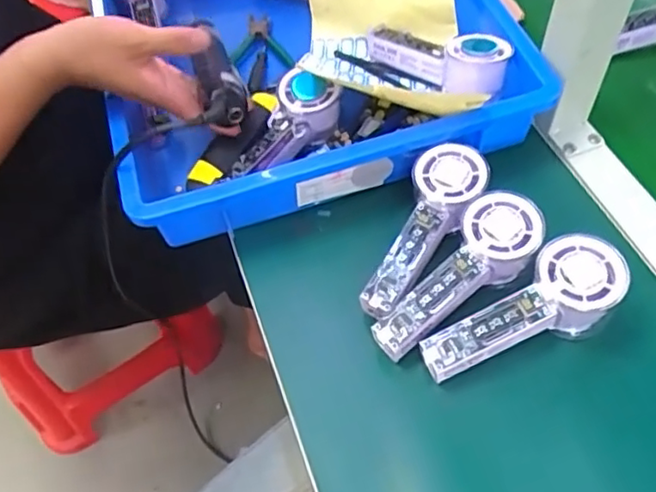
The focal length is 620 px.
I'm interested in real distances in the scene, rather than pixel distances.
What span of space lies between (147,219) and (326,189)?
153mm

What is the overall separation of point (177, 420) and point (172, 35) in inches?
38.54

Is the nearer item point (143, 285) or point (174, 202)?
point (174, 202)

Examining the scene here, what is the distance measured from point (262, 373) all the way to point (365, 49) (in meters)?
0.82

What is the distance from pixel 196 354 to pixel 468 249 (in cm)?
96.5

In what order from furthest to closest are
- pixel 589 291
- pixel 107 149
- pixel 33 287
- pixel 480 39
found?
pixel 33 287 > pixel 107 149 > pixel 480 39 > pixel 589 291

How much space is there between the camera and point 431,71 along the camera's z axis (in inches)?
23.48

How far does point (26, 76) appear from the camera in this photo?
49.4 centimetres

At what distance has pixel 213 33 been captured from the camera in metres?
0.62

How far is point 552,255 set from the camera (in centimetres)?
44.7

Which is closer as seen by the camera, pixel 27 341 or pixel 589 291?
pixel 589 291

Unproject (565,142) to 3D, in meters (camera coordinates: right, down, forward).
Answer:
(0.220, -0.097, 0.578)

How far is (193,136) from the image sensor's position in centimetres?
58.7

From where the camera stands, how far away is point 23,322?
31.23 inches

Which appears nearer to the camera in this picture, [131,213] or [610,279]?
[610,279]

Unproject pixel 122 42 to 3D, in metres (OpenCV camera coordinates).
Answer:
(-0.164, -0.162, 0.481)

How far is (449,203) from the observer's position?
48.6 centimetres

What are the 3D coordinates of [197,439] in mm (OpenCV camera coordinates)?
(-267, 393, 1291)

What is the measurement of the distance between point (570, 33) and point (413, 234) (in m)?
0.21

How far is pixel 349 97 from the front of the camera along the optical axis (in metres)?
0.55

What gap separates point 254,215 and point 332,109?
11.7 cm

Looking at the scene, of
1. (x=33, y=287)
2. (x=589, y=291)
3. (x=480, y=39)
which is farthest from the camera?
(x=33, y=287)

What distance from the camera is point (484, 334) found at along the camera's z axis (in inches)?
17.44
